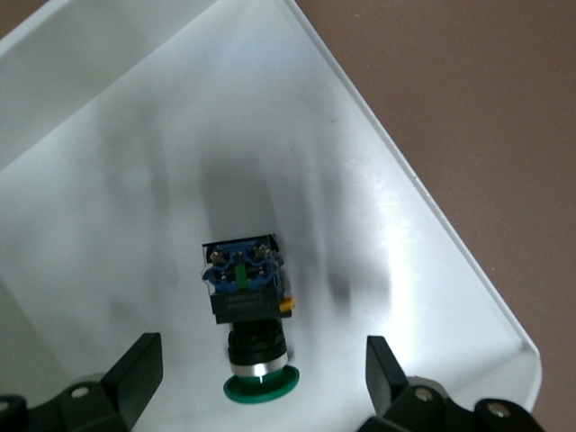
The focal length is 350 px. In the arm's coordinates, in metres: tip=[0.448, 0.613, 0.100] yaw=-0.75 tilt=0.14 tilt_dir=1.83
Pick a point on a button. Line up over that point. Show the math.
Button: pixel (247, 310)
Going straight down, the gripper lands at: (268, 342)
Offset right in the image ~ -0.009 m
Offset up in the image ~ 0.016 m
Image right, in the arm's axes = (cos(yaw), sin(yaw)) = (cos(-0.75), sin(-0.75)) = (0.732, -0.682)
Image up, in the arm's axes = (-sin(yaw), cos(yaw)) = (0.682, 0.732)
Move = offset right * image right + offset up * image up = -0.009 * (0.732, -0.682) + 0.016 * (0.682, 0.732) = (0.004, 0.018) m
New position = tip + move = (0.448, 0.613) + (0.004, 0.018) = (0.452, 0.631) m
Distance to move = sqrt(0.004**2 + 0.018**2) = 0.018 m
Lined up already (within 0.02 m)? 0.018 < 0.02, so yes
